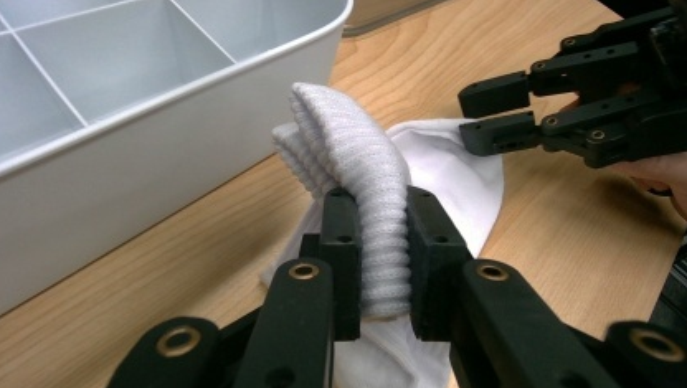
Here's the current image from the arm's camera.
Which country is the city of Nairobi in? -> Kenya
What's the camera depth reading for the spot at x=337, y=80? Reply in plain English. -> Maybe 344 millimetres.
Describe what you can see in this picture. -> A black gripper holds the ribbed part of a white sock over a wood-grain table, with a white compartmented bin on the left and another black gripper on the right.
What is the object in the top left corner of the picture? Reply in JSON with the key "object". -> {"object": "white divided storage bin"}
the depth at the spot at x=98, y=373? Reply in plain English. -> It's about 186 millimetres away.
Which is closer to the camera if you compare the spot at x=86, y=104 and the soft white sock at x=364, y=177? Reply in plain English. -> The soft white sock at x=364, y=177 is closer.
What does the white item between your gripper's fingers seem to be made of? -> Soft knitted fabric
